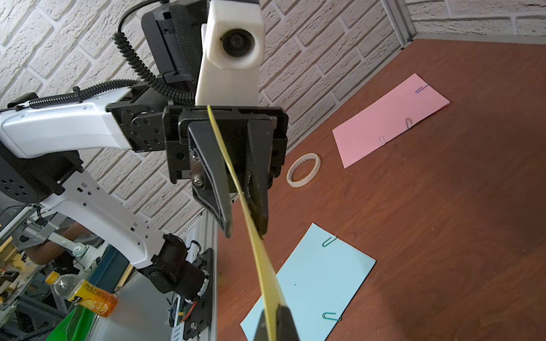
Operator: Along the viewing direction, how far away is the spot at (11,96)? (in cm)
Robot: 65.0 cm.
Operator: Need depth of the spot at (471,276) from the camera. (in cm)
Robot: 27.1 cm.
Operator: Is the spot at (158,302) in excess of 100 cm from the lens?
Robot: No.
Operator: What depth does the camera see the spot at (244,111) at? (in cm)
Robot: 21.9 cm.
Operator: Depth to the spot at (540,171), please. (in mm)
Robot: 292 mm.
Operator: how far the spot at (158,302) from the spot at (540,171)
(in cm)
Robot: 77.8 cm.
